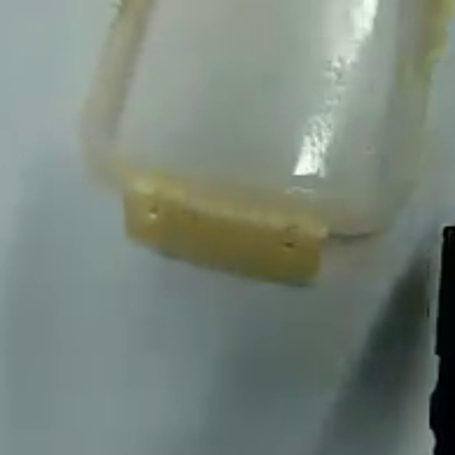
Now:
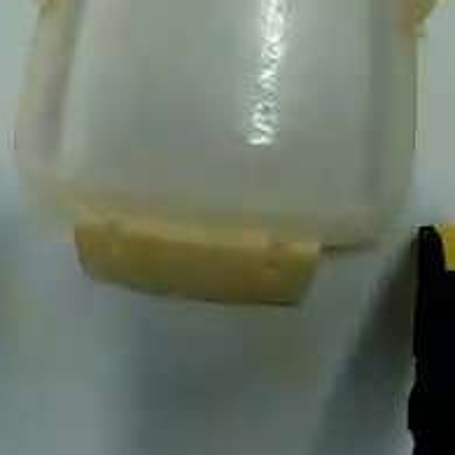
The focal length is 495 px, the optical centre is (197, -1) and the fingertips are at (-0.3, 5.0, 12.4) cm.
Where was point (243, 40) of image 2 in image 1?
[289, 53]
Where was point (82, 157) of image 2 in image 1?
[139, 137]
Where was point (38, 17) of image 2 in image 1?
[114, 19]
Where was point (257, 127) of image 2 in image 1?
[291, 126]
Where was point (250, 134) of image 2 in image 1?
[283, 131]
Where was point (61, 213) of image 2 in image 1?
[115, 185]
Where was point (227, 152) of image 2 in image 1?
[260, 144]
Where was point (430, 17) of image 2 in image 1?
[445, 45]
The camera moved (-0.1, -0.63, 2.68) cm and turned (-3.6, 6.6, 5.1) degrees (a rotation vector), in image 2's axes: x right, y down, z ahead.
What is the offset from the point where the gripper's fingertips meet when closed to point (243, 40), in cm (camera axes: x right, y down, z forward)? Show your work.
In image 1: (289, 53)
Lens distortion: small
With the camera's turn undone = (289, 53) rotated by (3.6, -6.6, -5.1) degrees = (234, 15)
Shift in y = 15 - 40 = -25 px
Pixels from centre = 15 - (-1) = 16 px
Depth = (focal length × move down - pixels from centre × move ahead) / shift = (495 × (-0.63) - 16 × 2.68) / (-25) = (-311.85 - 42.88) / (-25) = -354.73 / (-25) = 14.2 cm
Right of the camera = (x - centre x) × depth / focal length = (243 - 197) × 14.2 / 495 = 1.3 cm
Down from the camera = (y - centre y) × depth / focal length = (40 - (-1)) × 14.2 / 495 = 1.2 cm
From the fingertips = (right, down, depth) - fingertips = (1.3, 1.2, 14.2) - (-0.3, 5.0, 12.4) = (1.6, -3.8, 1.8) cm
Between the fingers? no
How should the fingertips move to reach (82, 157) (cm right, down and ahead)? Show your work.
In image 1: (139, 137)
Lens distortion: large, but it has little effect on this depth
With the camera's turn undone = (139, 137) rotated by (3.6, -6.6, -5.1) degrees = (93, 113)
Shift in y = 113 - 157 = -44 px
Pixels from centre = 113 - (-1) = 114 px
Depth = (focal length × move down - pixels from centre × move ahead) / shift = (495 × (-0.63) - 114 × 2.68) / (-44) = (-311.85 - 305.52) / (-44) = -617.37 / (-44) = 14.0 cm
Right of the camera ≈ -3.4 cm
Down from the camera ≈ 4.7 cm
From the fingertips = (right, down, depth) - fingertips = (-3.4, 4.7, 14.0) - (-0.3, 5.0, 12.4) = (-3.1, -0.3, 1.6) cm
Between the fingers? no
